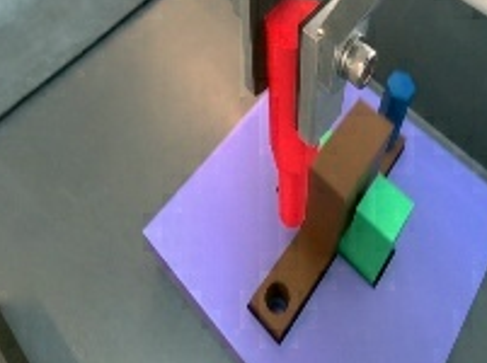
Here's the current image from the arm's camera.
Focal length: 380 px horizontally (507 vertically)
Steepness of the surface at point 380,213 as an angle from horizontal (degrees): 1
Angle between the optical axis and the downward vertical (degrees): 31
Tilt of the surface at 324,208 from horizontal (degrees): 89
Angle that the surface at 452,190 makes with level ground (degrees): 0
